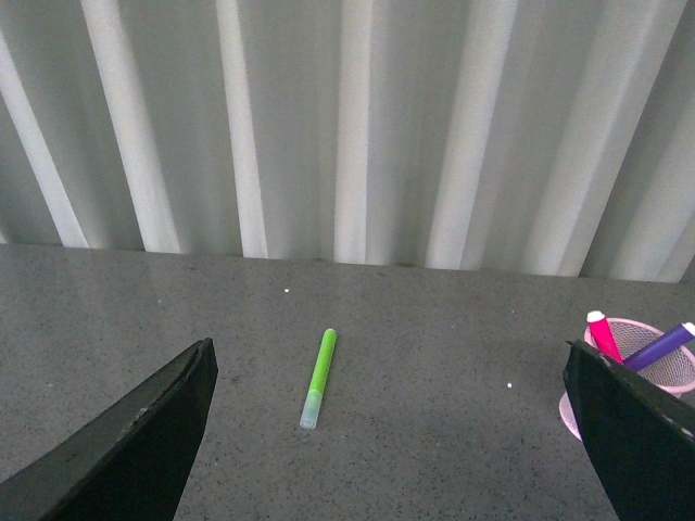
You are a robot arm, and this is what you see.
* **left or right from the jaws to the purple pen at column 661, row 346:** right
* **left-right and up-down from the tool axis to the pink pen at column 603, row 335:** right by 215 mm; down by 170 mm
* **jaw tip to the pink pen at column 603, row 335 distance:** 350 mm
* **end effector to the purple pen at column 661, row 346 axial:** 199 mm
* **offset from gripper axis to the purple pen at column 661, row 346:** right by 254 mm; down by 167 mm
